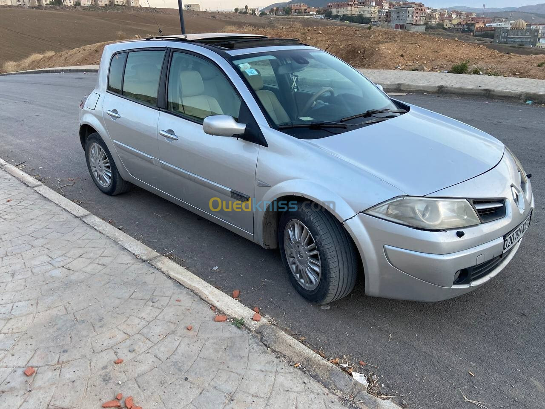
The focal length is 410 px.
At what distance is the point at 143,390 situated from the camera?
2.31 metres

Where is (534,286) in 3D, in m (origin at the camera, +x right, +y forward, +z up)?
(2.02, 3.19, -0.63)

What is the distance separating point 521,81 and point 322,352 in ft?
37.5

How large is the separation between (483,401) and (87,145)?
486 centimetres

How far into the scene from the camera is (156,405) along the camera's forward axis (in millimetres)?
2209

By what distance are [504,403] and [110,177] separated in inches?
175

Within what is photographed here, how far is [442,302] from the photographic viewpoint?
3088 millimetres

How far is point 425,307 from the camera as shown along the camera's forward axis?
3051mm

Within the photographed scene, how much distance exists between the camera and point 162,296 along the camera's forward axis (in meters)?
3.09

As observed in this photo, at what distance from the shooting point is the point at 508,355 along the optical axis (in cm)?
258

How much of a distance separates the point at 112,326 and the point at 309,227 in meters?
1.49

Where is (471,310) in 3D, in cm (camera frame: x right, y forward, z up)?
(143, 298, -76)

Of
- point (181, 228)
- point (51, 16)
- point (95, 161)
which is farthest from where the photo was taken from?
point (51, 16)

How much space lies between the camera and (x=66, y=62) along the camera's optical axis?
26.5 metres

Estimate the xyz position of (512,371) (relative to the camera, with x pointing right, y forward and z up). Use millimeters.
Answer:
(1425, 2463, -990)

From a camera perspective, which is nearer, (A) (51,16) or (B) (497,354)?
(B) (497,354)

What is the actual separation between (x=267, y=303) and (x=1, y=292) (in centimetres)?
203

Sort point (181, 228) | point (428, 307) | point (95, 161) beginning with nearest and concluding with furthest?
point (428, 307) < point (181, 228) < point (95, 161)

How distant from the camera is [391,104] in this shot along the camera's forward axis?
3865 mm

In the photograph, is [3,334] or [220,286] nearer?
[3,334]

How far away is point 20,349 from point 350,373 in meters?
2.05

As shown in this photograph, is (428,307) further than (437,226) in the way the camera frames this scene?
Yes

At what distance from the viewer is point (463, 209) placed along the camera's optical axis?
2.53 m
